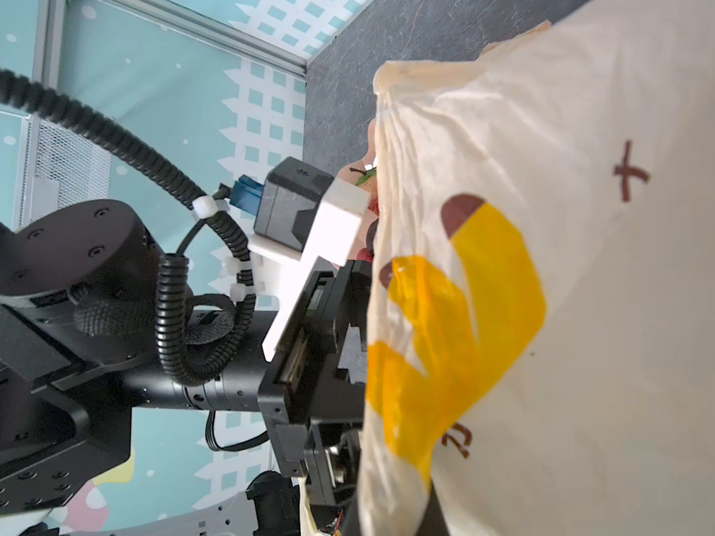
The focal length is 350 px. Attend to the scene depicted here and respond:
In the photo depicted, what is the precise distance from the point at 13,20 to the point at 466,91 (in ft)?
2.754

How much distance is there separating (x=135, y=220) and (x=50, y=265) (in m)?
0.037

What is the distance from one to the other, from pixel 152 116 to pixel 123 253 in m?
0.655

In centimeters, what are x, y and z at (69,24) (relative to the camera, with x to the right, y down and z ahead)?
(-48.1, -38.8, 64.0)

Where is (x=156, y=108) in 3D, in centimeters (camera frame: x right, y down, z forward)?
(-37.8, -28.8, 70.9)

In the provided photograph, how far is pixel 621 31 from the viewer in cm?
6.2

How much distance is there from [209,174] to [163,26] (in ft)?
0.878

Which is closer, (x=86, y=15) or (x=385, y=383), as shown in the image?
(x=385, y=383)

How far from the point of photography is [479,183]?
6.8 cm

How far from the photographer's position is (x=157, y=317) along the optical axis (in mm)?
165

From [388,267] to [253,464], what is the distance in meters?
0.885

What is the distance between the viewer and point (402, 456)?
72 millimetres

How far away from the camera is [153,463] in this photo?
73.2 cm

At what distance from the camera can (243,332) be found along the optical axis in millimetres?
203

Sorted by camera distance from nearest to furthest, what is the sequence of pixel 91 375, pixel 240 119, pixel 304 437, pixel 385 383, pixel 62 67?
pixel 385 383, pixel 304 437, pixel 91 375, pixel 62 67, pixel 240 119

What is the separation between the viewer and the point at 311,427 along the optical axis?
0.166m

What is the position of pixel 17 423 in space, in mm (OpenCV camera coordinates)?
(-165, 71, 197)

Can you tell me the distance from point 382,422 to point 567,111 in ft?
0.214

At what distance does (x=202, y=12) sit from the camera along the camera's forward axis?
2.324 feet

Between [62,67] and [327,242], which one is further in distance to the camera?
[62,67]

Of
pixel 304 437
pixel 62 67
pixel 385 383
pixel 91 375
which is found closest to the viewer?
pixel 385 383

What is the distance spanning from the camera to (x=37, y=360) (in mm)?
187

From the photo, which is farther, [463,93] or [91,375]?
[91,375]
